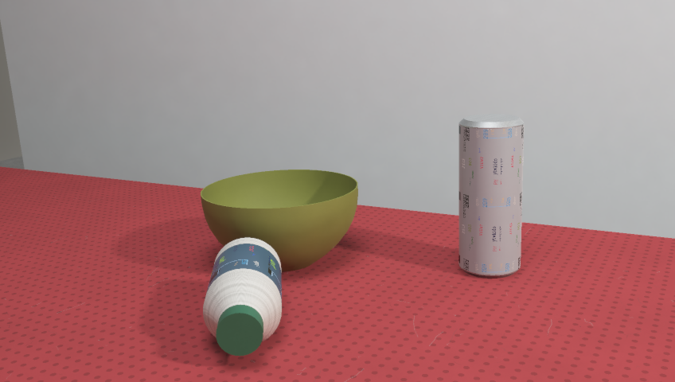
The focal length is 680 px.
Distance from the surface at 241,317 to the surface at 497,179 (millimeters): 242 mm
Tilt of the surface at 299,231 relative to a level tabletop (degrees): 74°
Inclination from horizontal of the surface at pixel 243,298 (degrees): 33°
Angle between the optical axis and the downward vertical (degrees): 76°
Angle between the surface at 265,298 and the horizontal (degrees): 59°
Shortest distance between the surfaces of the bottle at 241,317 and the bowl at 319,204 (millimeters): 20 mm
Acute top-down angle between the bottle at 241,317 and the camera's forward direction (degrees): 4°
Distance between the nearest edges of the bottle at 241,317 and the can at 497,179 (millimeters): 158 mm
